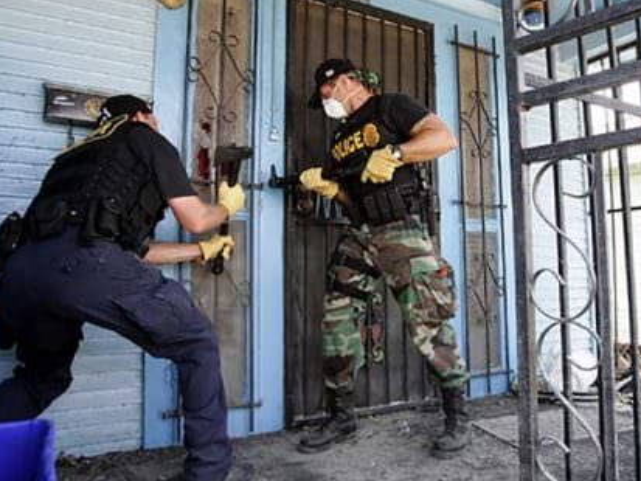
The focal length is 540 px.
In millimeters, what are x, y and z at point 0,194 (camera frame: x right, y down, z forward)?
(-1467, -214, 2564)

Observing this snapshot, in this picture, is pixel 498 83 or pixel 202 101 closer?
pixel 202 101

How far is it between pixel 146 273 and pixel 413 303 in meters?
1.27

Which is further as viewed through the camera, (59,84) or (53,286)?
(59,84)

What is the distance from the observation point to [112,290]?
1.92 metres

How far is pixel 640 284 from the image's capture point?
8.49m

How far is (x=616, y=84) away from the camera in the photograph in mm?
1465

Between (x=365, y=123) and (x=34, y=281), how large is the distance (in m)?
1.64

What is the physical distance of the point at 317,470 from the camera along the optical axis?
2280mm

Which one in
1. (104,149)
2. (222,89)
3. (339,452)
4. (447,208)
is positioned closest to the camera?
(104,149)

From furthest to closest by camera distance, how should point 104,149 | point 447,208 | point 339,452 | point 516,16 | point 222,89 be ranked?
point 447,208
point 222,89
point 339,452
point 104,149
point 516,16

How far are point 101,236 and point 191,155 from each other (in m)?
1.04

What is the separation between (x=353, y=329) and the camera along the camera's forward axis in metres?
2.72

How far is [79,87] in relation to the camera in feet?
8.88

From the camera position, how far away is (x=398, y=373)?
11.2ft

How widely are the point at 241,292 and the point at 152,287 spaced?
101cm

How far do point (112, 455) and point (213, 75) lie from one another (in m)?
1.99

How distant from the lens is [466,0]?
383cm

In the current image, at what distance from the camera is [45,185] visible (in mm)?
2117

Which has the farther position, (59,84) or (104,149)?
(59,84)

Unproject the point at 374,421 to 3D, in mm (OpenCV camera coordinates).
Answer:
(312, 1022, 3069)

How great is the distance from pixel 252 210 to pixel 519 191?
1.66 metres

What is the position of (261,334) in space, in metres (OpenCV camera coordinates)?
(-0.32, 0.51, 2.99)
